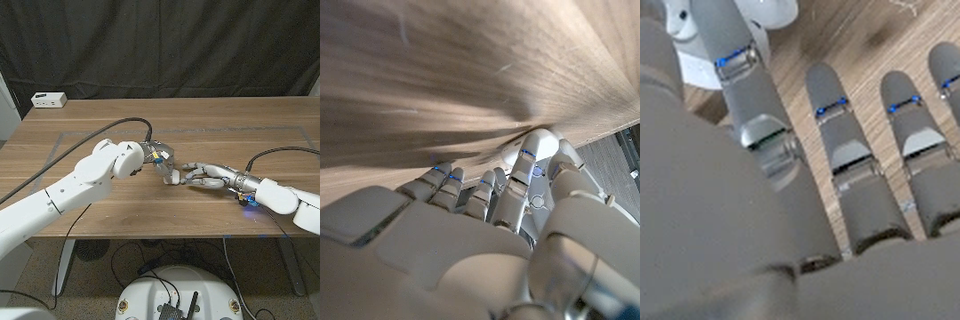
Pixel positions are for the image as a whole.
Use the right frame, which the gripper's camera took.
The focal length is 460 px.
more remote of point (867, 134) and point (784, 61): point (867, 134)
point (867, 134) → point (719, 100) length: 11.4 centimetres
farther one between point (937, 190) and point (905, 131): point (905, 131)
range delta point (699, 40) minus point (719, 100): -4.8 centimetres
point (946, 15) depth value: 21.4 centimetres
